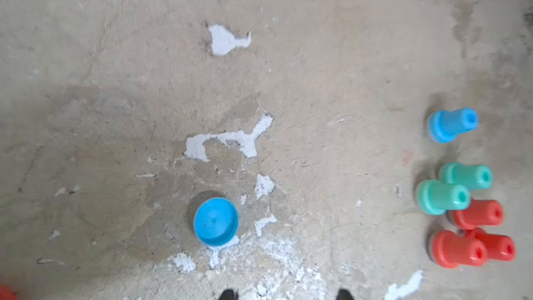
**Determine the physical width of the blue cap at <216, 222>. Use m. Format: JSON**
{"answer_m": 0.026}

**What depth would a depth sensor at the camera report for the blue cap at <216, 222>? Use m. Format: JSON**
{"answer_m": 0.179}

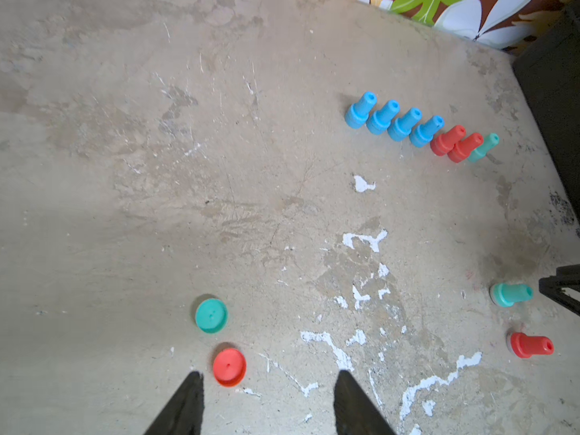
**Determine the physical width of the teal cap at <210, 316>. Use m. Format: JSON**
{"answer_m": 0.027}

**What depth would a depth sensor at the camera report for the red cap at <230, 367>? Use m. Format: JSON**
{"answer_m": 0.216}

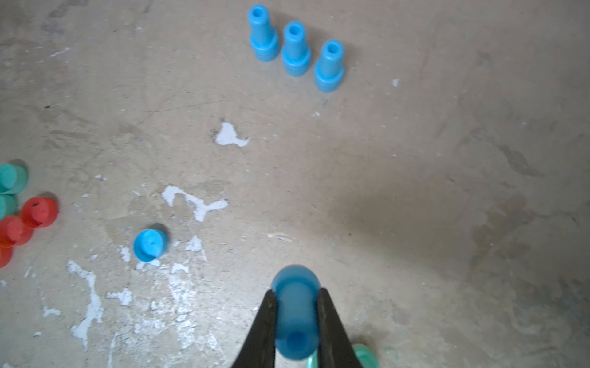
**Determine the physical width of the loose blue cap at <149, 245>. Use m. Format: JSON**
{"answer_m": 0.031}

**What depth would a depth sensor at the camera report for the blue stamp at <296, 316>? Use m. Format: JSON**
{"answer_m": 0.079}

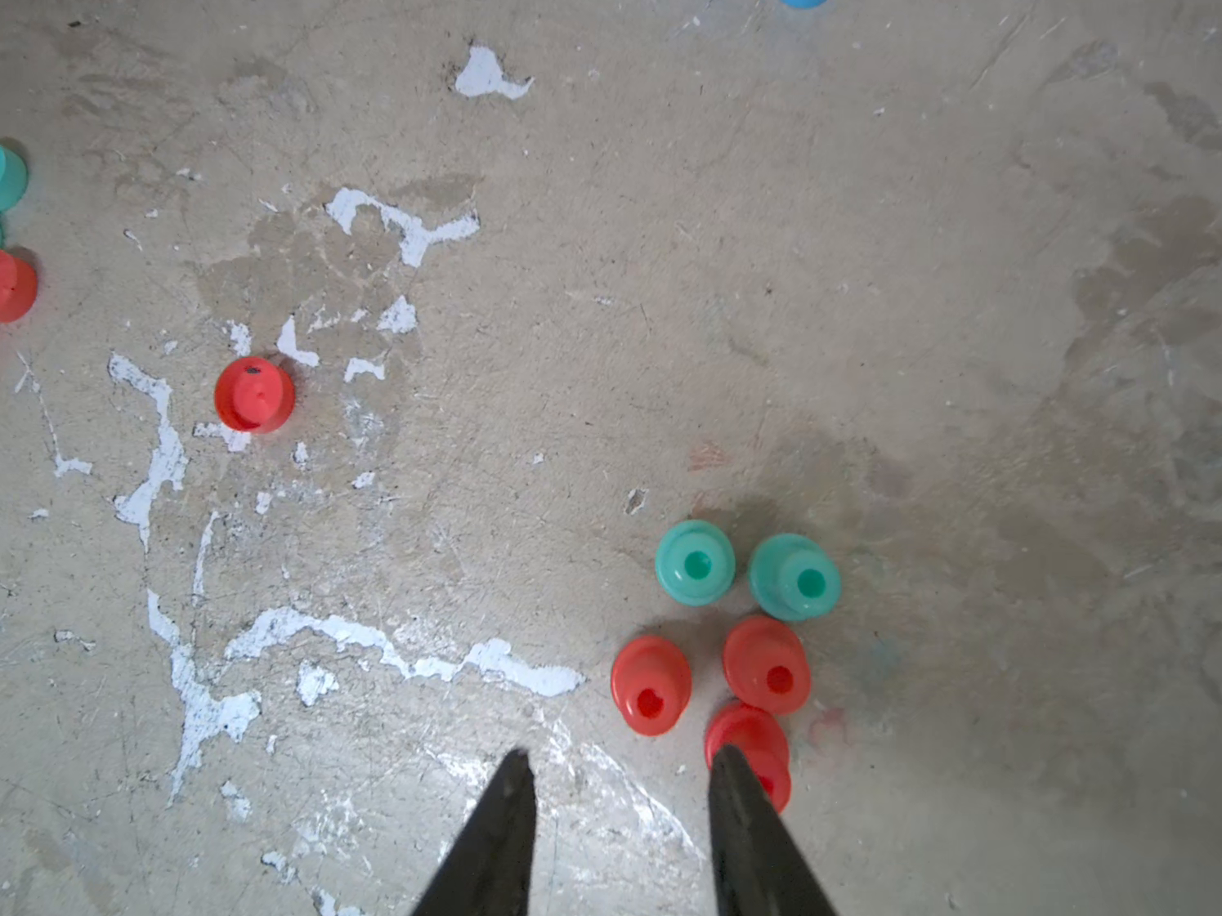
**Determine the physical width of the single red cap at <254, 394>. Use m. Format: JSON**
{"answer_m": 0.030}

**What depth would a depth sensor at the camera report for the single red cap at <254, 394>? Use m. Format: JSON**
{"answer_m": 0.209}

